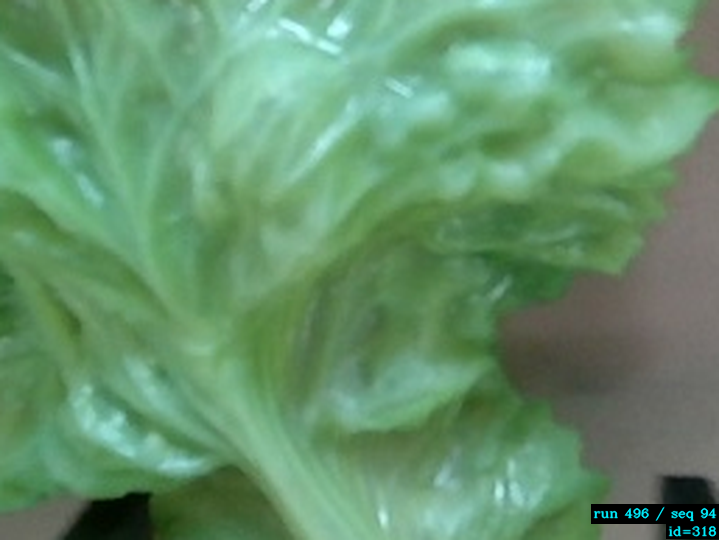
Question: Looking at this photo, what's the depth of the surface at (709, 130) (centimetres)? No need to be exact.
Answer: I'd estimate 12 cm.

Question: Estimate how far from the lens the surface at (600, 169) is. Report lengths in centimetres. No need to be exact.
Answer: Looks like 10 cm.

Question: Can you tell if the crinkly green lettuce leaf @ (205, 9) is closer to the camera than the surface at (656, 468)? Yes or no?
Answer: yes

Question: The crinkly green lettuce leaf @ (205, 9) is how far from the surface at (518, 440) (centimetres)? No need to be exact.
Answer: approx 7 cm

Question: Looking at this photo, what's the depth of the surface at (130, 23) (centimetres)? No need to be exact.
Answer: It's about 10 cm away.

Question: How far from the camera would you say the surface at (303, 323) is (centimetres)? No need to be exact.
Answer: 12 cm, roughly.

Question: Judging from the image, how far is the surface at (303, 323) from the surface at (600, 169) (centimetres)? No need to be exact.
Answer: Close to 4 cm.

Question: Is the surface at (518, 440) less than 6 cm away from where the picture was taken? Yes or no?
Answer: no

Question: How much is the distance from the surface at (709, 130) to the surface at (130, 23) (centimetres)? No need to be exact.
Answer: I get 7 cm.

